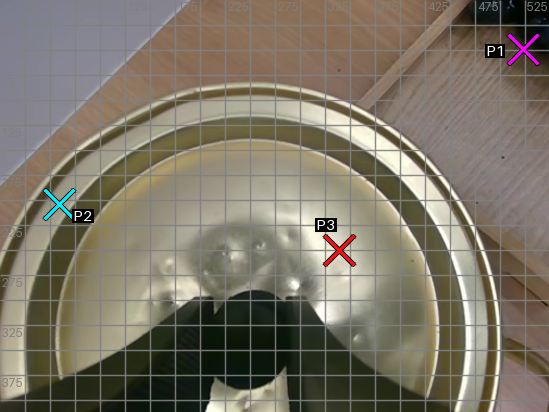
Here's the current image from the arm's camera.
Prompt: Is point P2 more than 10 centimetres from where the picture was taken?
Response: yes

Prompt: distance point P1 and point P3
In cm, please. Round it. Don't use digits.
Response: twenty centimetres

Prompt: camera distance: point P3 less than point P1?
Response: yes

